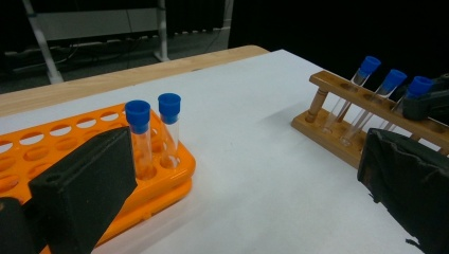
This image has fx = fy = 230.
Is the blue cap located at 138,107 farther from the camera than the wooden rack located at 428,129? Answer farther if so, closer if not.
closer
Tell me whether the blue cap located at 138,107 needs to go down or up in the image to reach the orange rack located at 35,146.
down
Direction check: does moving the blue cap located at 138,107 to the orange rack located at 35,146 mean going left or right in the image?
left
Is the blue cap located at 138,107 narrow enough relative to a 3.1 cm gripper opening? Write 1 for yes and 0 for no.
1
